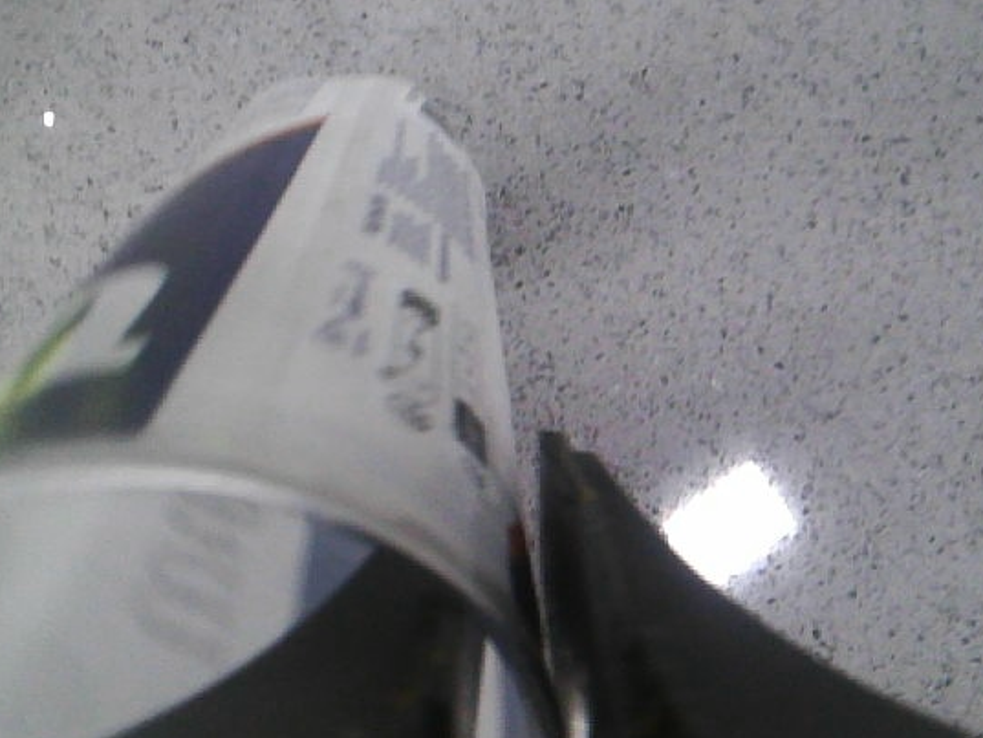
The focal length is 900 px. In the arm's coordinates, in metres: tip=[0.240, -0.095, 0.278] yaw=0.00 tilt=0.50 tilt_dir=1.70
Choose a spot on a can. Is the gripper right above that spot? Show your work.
Can: at (264, 405)
Spot straight below the gripper: (508, 569)
Error right in the image ≈ -0.024 m
Error up in the image ≈ 0.019 m
Image right, in the arm's axes = (cos(yaw), sin(yaw)) = (cos(0.00), sin(0.00)) = (1.000, 0.000)
Image up, in the arm's axes = (-sin(yaw), cos(yaw)) = (0.000, 1.000)
Move = error right × image right + error up × image up = -0.024 × (1.000, 0.000) + 0.019 × (0.000, 1.000) = (-0.024, 0.019) m
Goal = tip + move = (0.240, -0.095) + (-0.024, 0.019) = (0.216, -0.076) m
Distance to move = √((-0.024)² + 0.019²) = 0.031 m
Lined up (within 0.02 m)? 0.031 ≥ 0.02, so no
